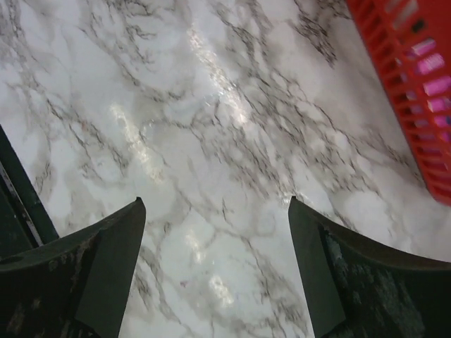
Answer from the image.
Q1. If the end effector travels 3.1 inches straight along where it's pointed, does it stop short of the basket near 404,33?
(A) Yes
(B) No
A1. A

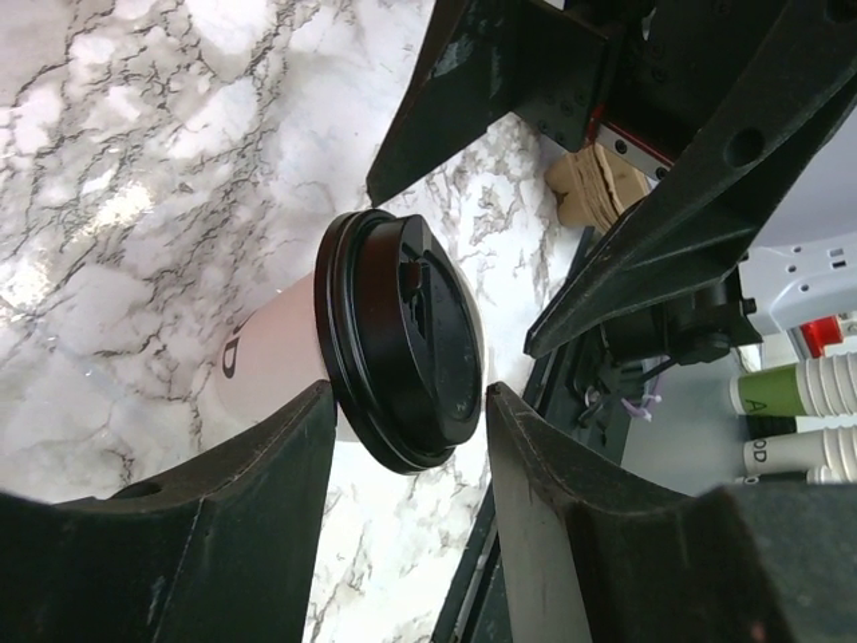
Q2. If the end effector travels 1.4 inches straight along where it's pointed, does it stop short of the black lid near 394,315?
(A) No
(B) Yes
A2. A

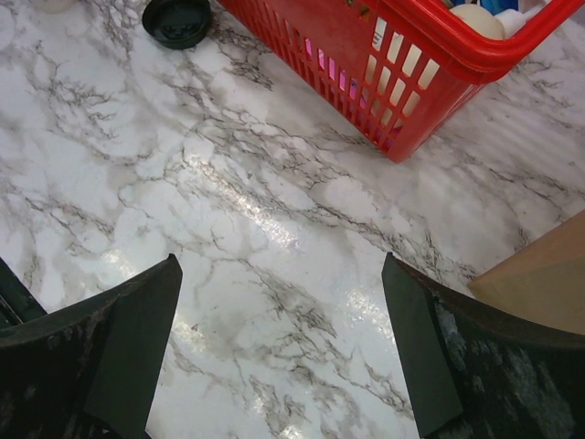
Q3. If the end effector travels 5 inches straight along where it's pointed, does it stop short of the red basket near 370,81?
(A) No
(B) Yes
A3. B

